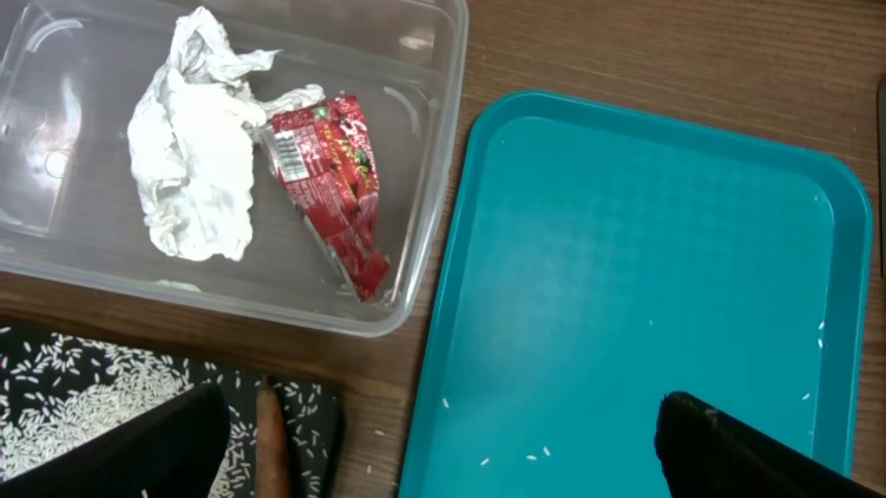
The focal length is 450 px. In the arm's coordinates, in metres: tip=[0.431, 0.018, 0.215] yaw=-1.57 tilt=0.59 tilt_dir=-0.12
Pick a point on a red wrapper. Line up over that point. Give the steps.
Red wrapper: pixel (314, 136)
Where the gripper would land: (415, 338)
Gap right in the picture ≈ -0.069 m
Gap up in the picture ≈ 0.132 m
Picture right, in the arm's axes = (cos(yaw), sin(yaw)) = (cos(-1.57), sin(-1.57)) = (0.001, -1.000)
Picture up, in the arm's axes = (-sin(yaw), cos(yaw)) = (1.000, 0.001)
Move = gap right * picture right + gap up * picture up = -0.069 * (0.001, -1.000) + 0.132 * (1.000, 0.001) = (0.132, 0.069) m
Target = tip + move = (0.431, 0.018) + (0.132, 0.069) = (0.563, 0.087) m
Distance to move = sqrt(0.132^2 + 0.069^2) = 0.149 m
Lined up before moving (within 0.02 m)? 0.149 >= 0.02, so no
